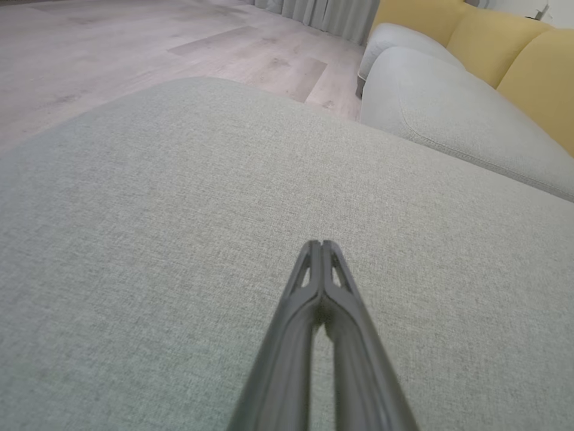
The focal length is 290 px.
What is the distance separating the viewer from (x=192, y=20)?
6.793 ft

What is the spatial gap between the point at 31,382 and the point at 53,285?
1.81 inches

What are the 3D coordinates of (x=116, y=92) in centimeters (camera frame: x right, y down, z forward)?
(-58.3, -42.3, 107.6)

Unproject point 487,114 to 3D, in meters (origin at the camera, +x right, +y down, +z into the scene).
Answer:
(0.505, -0.258, 0.693)

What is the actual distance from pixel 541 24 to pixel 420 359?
5.990 feet

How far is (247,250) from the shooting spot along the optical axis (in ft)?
0.611

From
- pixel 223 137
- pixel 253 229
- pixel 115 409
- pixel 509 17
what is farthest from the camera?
pixel 509 17

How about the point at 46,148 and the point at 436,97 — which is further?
the point at 436,97

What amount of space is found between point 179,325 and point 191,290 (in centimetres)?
2.0

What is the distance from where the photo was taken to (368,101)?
1.083 metres

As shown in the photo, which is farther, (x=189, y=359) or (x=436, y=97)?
(x=436, y=97)

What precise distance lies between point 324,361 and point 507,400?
0.355 feet

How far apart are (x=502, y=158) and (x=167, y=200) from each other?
63.2 centimetres

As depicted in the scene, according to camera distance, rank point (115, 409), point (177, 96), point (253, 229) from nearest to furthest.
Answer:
point (115, 409)
point (253, 229)
point (177, 96)

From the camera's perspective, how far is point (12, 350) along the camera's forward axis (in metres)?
0.128

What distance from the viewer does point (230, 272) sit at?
0.570ft

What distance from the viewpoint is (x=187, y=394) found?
0.129 m

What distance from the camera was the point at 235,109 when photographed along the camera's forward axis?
1.127ft

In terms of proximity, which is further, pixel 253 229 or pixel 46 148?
pixel 46 148

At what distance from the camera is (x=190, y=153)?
25.4 centimetres

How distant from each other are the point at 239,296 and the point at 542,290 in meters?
0.233

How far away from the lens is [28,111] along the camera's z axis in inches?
34.88

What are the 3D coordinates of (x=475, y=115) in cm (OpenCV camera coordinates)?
(44.9, -24.1, 65.7)
